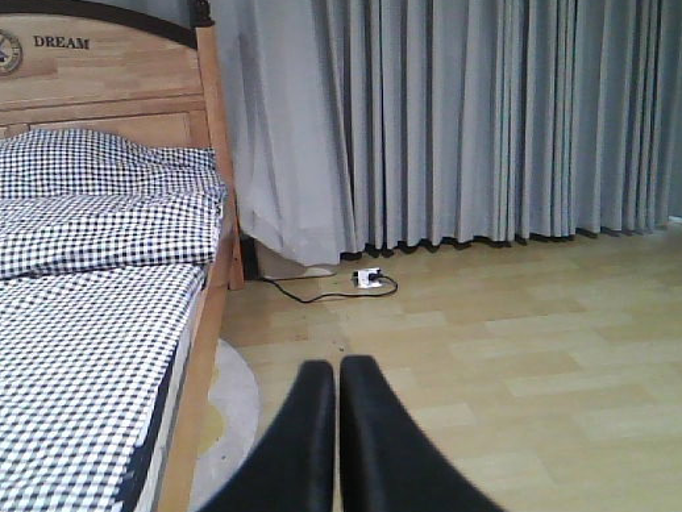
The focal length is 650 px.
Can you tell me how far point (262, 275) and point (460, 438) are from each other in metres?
1.29

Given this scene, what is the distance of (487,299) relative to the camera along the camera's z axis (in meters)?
2.46

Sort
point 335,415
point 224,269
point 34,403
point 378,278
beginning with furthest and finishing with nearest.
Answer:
point 378,278, point 224,269, point 34,403, point 335,415

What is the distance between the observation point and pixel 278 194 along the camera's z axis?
2.59 metres

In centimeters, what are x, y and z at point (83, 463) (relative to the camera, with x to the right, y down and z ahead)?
(-34.3, 27.8, 88.4)

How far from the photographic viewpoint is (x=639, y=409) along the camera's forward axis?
5.771ft

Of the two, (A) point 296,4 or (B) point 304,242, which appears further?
(B) point 304,242

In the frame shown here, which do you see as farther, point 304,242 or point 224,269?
point 304,242

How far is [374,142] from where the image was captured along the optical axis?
9.042ft

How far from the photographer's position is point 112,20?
2.31 metres

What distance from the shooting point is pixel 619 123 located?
2.85m

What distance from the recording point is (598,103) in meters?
2.81

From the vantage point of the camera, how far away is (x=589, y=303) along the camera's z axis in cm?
238.0

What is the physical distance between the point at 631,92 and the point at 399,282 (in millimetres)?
1294

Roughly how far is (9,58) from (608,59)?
7.686ft

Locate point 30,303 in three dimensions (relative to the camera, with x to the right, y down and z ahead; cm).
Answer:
(-66.6, 10.2, 141.2)

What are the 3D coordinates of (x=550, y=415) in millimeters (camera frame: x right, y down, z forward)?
(554, 420, 1756)

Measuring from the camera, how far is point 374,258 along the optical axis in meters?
2.92

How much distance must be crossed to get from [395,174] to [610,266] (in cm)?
94.9

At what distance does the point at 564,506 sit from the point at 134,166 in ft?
5.58

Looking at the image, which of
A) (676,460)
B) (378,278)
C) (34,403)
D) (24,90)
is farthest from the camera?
(378,278)

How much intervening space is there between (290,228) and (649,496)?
1594 mm

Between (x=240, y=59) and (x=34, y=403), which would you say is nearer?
(x=34, y=403)
